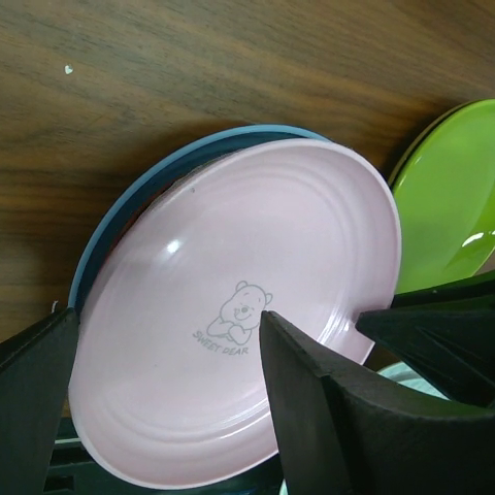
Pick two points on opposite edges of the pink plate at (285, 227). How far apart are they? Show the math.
Actual size ≈ 18.5 cm
Edges: (92, 455), (369, 165)
Size in the image = sqrt((369 - 92)^2 + (455 - 165)^2) = 401 px
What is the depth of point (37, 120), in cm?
17.5
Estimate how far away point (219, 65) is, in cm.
19.7
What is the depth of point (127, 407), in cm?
20.8
